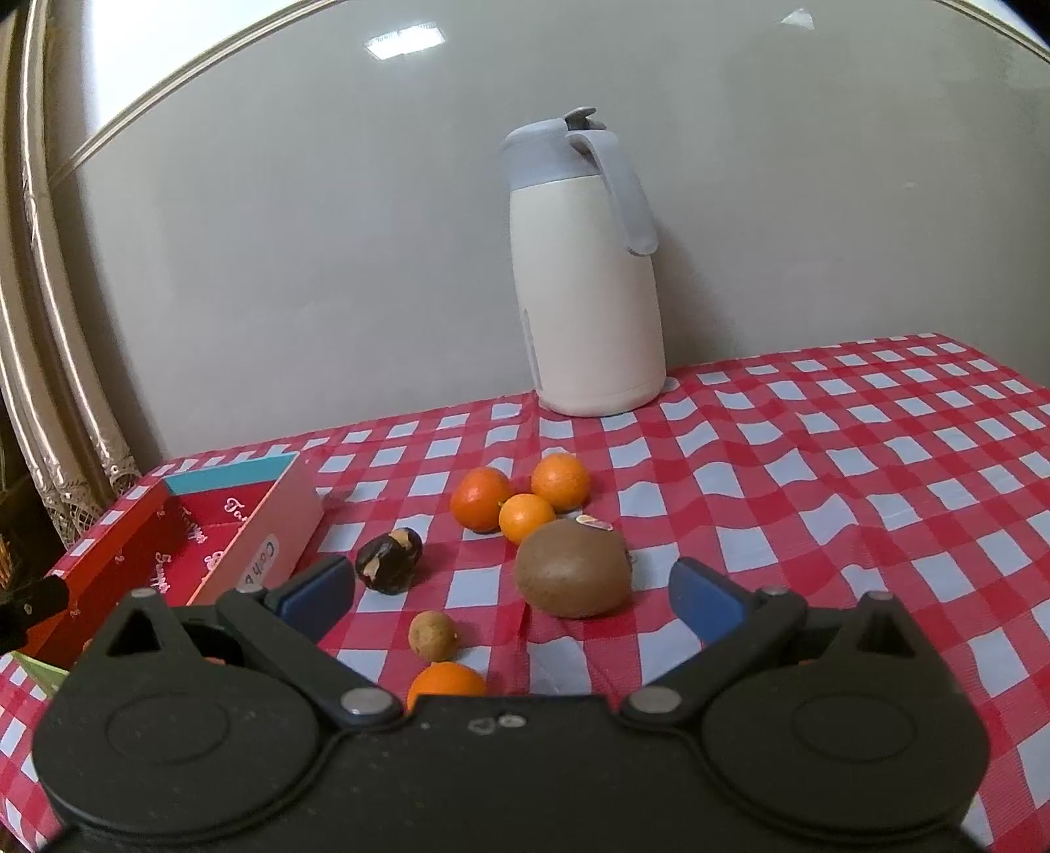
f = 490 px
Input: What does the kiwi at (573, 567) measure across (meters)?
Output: 0.057
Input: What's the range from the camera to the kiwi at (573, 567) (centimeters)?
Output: 22.0
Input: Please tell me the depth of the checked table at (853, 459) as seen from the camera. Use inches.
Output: 11.3
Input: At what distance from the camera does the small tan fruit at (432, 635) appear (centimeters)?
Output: 21.1
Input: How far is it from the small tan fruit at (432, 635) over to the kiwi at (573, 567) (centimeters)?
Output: 7.2
